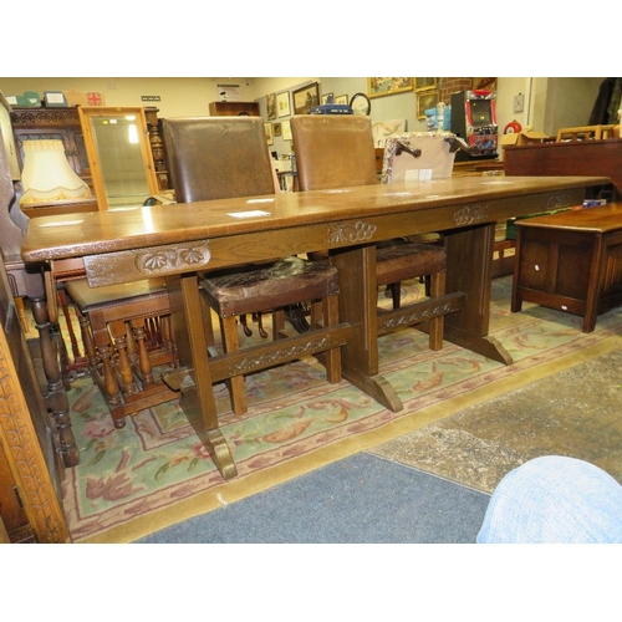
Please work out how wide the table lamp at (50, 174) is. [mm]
about 363 millimetres
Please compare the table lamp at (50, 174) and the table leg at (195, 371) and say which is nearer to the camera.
the table leg
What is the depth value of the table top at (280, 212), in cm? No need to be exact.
about 176 centimetres
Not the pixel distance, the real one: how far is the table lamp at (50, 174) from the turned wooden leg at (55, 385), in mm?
about 1294 millimetres
